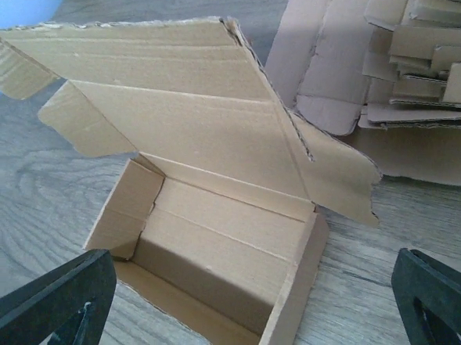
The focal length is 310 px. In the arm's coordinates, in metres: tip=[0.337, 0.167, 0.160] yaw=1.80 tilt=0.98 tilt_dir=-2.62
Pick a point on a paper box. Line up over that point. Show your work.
Paper box: at (219, 244)
Spot straight below the gripper: (337, 295)
Offset right in the picture ≈ -0.096 m
Offset up in the picture ≈ 0.043 m
Picture right, in the arm's axes = (cos(yaw), sin(yaw)) = (cos(1.80), sin(1.80)) = (-0.227, 0.974)
Picture up, in the arm's axes = (-sin(yaw), cos(yaw)) = (-0.974, -0.227)
Move = offset right · picture right + offset up · picture up = -0.096 · (-0.227, 0.974) + 0.043 · (-0.974, -0.227) = (-0.020, -0.103) m
Target = tip + move = (0.337, 0.167) + (-0.020, -0.103) = (0.317, 0.064) m
Distance to move = √((-0.020)² + (-0.103)²) = 0.105 m
Lined up before the move (within 0.02 m)? 0.105 ≥ 0.02, so no
